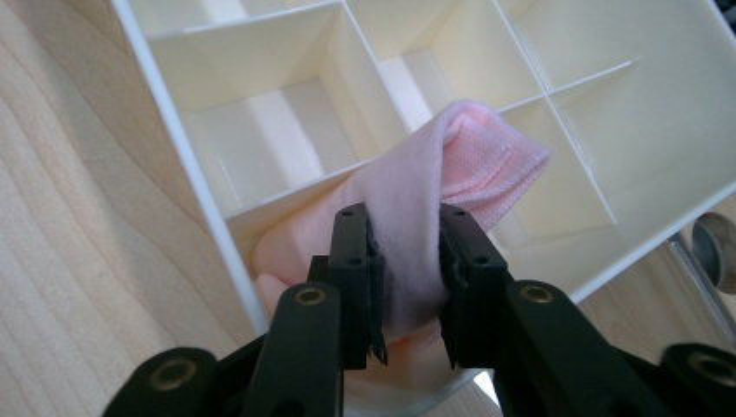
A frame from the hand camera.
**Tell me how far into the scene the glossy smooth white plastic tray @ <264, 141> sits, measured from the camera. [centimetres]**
15.9 centimetres.

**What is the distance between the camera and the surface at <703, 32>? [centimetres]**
14.9 centimetres.

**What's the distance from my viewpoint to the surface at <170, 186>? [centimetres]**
14.7 centimetres.

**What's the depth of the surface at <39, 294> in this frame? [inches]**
5.0 inches.

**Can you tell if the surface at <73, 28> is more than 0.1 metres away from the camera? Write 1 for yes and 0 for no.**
1

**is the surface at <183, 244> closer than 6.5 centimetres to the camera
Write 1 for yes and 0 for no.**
0

